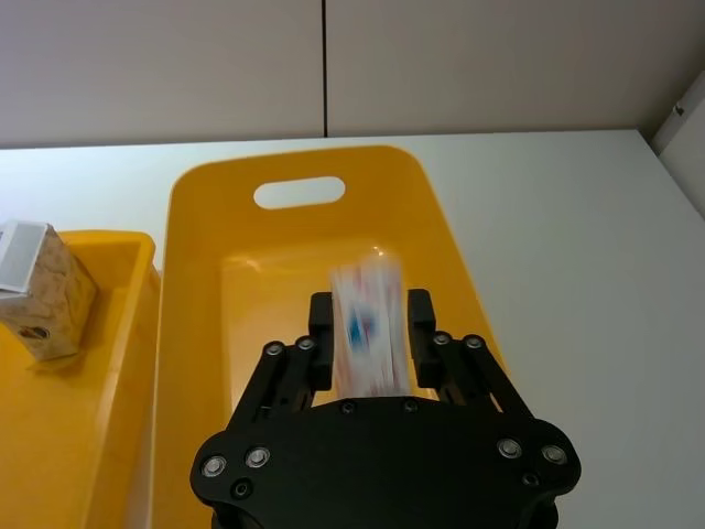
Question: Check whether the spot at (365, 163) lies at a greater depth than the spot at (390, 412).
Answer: yes

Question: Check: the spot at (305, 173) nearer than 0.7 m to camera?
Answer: yes

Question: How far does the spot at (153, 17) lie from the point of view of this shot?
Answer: about 0.414 m

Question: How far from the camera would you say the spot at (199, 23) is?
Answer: about 0.422 m

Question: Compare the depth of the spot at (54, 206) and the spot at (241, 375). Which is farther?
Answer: the spot at (54, 206)

